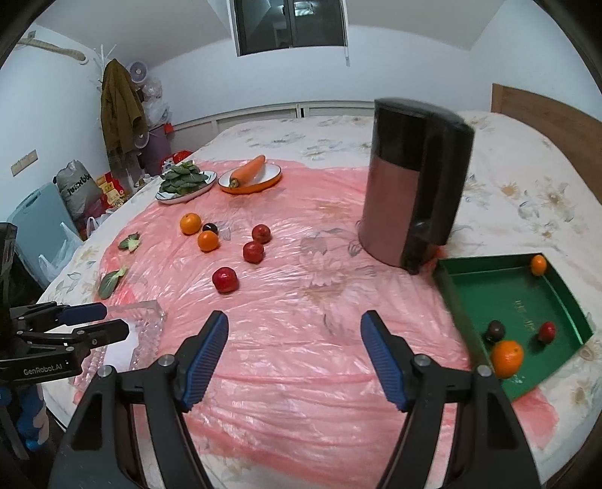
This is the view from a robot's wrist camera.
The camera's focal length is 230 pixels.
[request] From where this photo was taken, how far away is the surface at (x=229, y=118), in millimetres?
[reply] Close to 1831 millimetres.
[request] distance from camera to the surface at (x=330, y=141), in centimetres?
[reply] Roughly 83.6 centimetres.
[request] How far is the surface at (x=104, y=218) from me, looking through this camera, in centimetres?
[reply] Depth: 108.8 centimetres.
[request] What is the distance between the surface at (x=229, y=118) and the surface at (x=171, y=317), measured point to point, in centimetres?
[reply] Close to 209.7 centimetres.
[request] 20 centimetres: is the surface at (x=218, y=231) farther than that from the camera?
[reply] Yes.
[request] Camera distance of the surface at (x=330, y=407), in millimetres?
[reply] About 171 millimetres from the camera.
